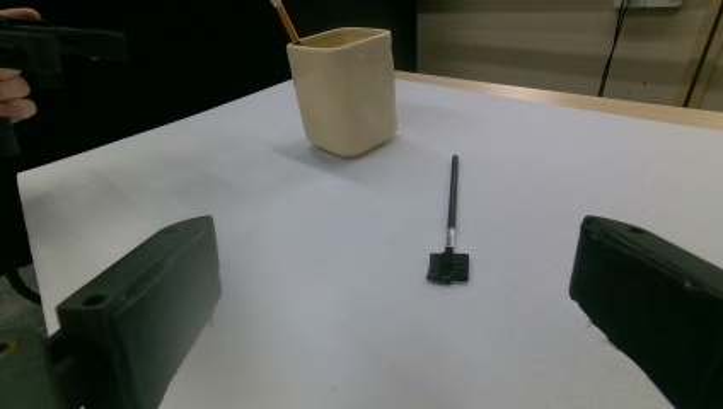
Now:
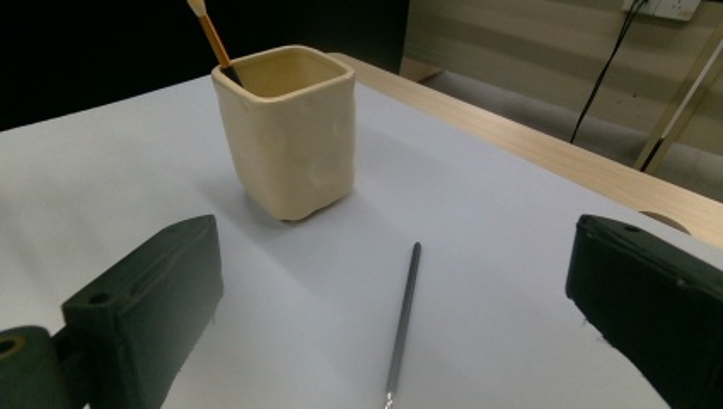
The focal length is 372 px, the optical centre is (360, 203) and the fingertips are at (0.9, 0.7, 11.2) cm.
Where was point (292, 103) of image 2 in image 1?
[350, 49]
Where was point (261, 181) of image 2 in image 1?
[326, 124]
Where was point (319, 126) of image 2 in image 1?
[370, 71]
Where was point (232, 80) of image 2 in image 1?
[301, 46]
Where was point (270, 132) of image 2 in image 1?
[333, 72]
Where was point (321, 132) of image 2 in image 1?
[371, 75]
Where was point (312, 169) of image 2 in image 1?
[367, 106]
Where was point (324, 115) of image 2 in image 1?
[373, 61]
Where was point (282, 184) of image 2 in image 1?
[344, 120]
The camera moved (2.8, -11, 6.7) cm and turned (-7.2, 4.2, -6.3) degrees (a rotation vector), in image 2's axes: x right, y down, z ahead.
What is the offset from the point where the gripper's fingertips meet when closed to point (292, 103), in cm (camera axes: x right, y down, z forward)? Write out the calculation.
In image 1: (350, 49)
Lens distortion: small
With the camera's turn undone = (350, 49) rotated by (7.2, -4.2, 6.3) degrees = (342, -11)
Shift in y = -11 - 103 = -114 px
Pixels from centre = -11 - 203 = -214 px
Depth = (focal length × move down - pixels from centre × move ahead) / shift = (372 × (-11) - (-214) × 6.7) / (-114) = (-4092 - (-1433.8)) / (-114) = -2658.2 / (-114) = 23.3 cm
Right of the camera = (x - centre x) × depth / focal length = (292 - 360) × 23.3 / 372 = -4.3 cm
Down from the camera = (y - centre y) × depth / focal length = (103 - 203) × 23.3 / 372 = -6.3 cm
From the fingertips = (right, down, depth) - fingertips = (-4.3, -6.3, 23.3) - (0.9, 0.7, 11.2) = (-5.2, -7.0, 12.1) cm
Between the fingers? no
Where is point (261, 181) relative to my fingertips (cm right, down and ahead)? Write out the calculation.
In image 1: (326, 124)
Lens distortion: small
With the camera's turn undone = (326, 124) rotated by (7.2, -4.2, 6.3) degrees = (309, 68)
Shift in y = 68 - 181 = -113 px
Pixels from centre = 68 - 203 = -135 px
Depth = (focal length × move down - pixels from centre × move ahead) / shift = (372 × (-11) - (-135) × 6.7) / (-113) = (-4092 - (-904.5)) / (-113) = -3187.5 / (-113) = 28.2 cm
Right of the camera = (x - centre x) × depth / focal length = (261 - 360) × 28.2 / 372 = -7.5 cm
Down from the camera = (y - centre y) × depth / focal length = (181 - 203) × 28.2 / 372 = -1.7 cm
From the fingertips = (right, down, depth) - fingertips = (-7.5, -1.7, 28.2) - (0.9, 0.7, 11.2) = (-8.4, -2.4, 17.0) cm
Between the fingers? no
